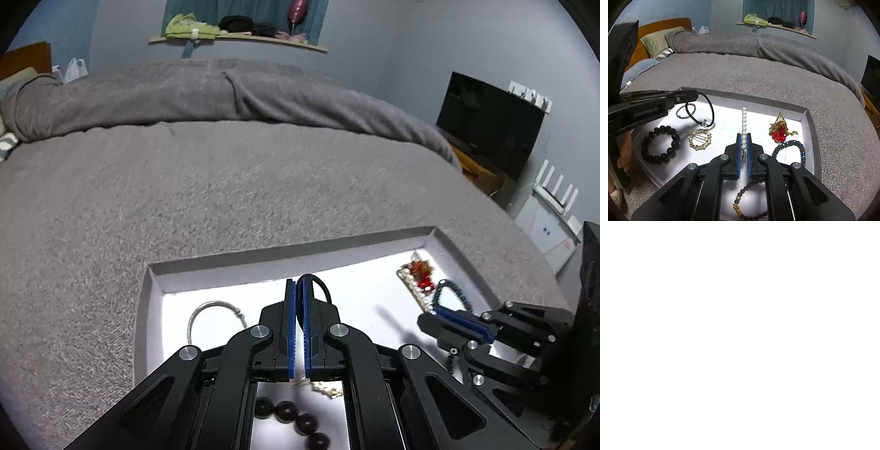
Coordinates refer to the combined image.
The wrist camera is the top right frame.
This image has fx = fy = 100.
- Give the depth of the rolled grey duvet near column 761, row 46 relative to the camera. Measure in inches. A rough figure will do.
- around 21 in
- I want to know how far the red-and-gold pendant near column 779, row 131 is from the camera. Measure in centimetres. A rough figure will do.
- around 16 cm
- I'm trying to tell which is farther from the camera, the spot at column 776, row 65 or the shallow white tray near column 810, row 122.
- the spot at column 776, row 65
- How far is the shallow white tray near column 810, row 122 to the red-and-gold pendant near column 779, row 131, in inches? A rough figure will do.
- around 2 in
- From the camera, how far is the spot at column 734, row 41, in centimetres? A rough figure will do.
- around 61 cm
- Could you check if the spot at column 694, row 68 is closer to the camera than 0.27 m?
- no
